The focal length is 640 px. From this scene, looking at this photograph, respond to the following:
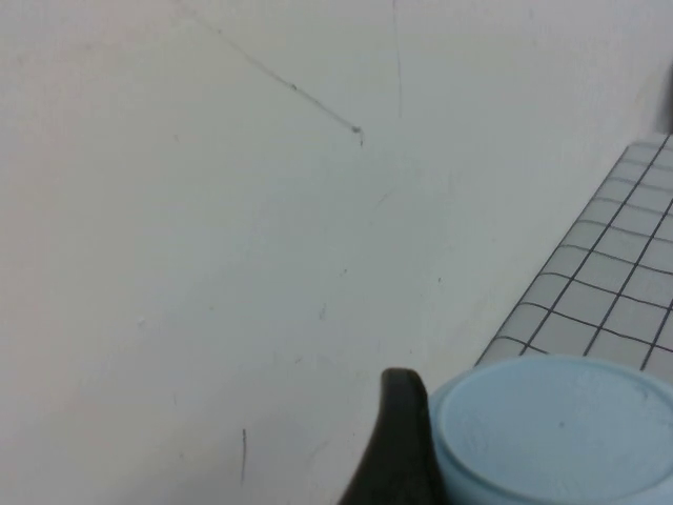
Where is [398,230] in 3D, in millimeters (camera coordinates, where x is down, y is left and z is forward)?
(-16, -33, 359)

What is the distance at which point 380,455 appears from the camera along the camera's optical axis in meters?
0.091

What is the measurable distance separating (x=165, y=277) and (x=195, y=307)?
0.069 ft

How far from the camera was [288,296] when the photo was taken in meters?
0.292

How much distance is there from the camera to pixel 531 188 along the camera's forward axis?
527mm

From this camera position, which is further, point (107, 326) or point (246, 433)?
point (246, 433)

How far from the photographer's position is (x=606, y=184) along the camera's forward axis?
0.750 meters

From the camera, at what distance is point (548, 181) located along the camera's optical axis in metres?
0.557

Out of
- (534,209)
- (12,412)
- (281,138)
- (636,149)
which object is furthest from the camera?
(636,149)

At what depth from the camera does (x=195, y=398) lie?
0.848 ft

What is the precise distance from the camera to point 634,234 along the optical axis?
664 mm

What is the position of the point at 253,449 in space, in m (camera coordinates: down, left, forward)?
(0.090, 0.040, 0.301)

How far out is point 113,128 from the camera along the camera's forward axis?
0.198 meters

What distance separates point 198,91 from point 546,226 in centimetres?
44.9

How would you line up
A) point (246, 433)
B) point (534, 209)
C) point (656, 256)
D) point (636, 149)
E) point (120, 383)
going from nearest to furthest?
point (120, 383) < point (246, 433) < point (534, 209) < point (656, 256) < point (636, 149)

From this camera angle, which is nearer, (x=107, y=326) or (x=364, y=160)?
(x=107, y=326)

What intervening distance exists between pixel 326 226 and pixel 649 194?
0.557 m

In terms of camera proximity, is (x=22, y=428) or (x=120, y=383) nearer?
(x=22, y=428)

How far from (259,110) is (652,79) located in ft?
2.168

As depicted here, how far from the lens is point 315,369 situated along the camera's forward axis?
0.329 meters

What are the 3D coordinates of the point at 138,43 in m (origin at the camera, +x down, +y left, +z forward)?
(-0.066, 0.061, 0.197)

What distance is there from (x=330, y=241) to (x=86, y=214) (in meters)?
0.131

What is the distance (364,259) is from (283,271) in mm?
67
